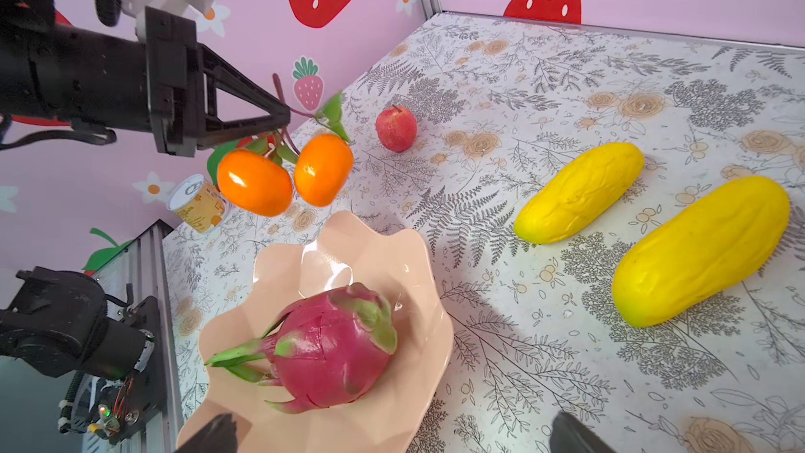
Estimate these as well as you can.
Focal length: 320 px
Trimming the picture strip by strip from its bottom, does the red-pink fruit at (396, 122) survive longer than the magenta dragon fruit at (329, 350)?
yes
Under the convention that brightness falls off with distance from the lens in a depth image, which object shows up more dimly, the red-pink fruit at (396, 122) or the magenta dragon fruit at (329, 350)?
the red-pink fruit
